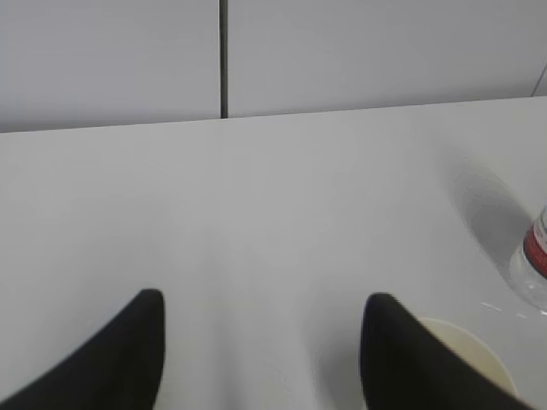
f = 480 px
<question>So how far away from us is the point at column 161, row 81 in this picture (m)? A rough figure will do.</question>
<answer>~0.51 meters.</answer>
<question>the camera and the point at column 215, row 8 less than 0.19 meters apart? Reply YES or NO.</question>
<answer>NO.</answer>
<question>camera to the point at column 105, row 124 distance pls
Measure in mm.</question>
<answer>~532 millimeters.</answer>
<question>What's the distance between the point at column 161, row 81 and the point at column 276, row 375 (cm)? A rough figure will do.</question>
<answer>~33 centimeters.</answer>
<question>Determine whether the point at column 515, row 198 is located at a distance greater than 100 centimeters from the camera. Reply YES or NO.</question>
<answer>NO.</answer>
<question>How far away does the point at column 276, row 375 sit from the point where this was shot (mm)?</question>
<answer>~324 millimeters.</answer>
